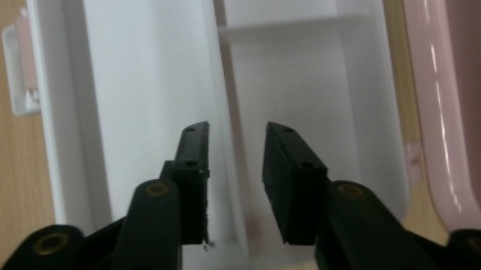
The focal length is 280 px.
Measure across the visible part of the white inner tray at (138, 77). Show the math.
True size ~ 15.7 cm
Opposite edges: (47, 139), (393, 94)
Apparent size = sqrt((393 - 47)**2 + (139 - 94)**2) = 349 px
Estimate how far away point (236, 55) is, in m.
0.144
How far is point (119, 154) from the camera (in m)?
0.144
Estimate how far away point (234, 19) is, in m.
0.145
